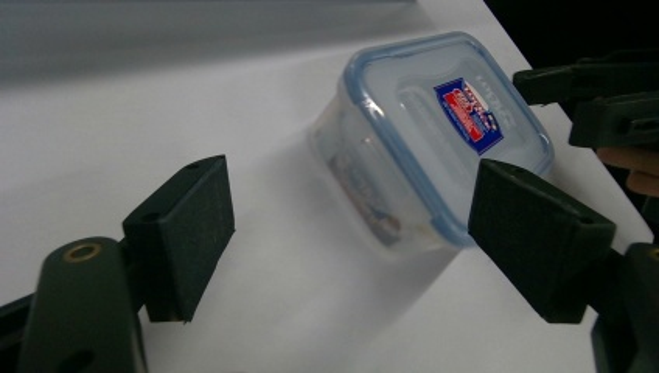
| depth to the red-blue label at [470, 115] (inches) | 6.3 |
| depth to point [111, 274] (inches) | 2.4 |
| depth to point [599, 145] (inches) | 6.6 |
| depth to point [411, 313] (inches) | 6.3 |
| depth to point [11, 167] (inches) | 4.2 |
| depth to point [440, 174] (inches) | 5.2 |
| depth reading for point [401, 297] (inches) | 6.4 |
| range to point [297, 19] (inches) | 8.3 |
